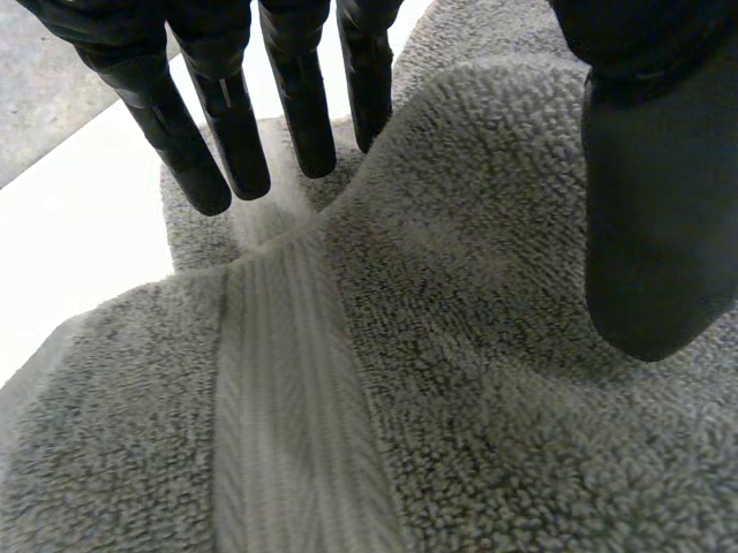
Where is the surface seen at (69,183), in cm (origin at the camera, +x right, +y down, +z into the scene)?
(-29.6, -9.5, 44.2)

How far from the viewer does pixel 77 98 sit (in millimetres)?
526

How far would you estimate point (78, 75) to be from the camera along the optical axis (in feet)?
1.71

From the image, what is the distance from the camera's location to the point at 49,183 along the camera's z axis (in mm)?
461

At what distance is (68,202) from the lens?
1.372 feet

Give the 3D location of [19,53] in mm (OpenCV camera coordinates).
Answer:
(-375, -242, 480)

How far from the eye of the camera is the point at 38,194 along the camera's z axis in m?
0.45

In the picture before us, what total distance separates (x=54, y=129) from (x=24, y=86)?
0.05 metres

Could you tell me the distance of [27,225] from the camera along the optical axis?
0.41 m

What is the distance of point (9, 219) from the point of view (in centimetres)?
43.7

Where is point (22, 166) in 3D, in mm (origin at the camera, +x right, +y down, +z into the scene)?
(-396, -130, 511)

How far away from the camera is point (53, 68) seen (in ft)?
1.65

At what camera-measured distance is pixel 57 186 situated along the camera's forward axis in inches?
17.69
